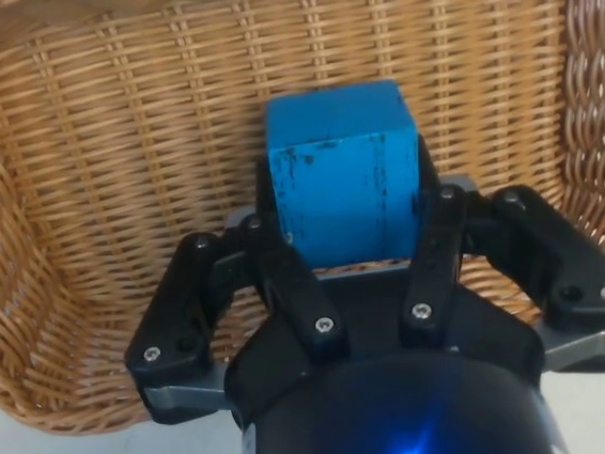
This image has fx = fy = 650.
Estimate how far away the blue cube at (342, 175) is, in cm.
19.1
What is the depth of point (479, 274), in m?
0.31
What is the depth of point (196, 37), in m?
0.26
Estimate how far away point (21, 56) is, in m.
0.26
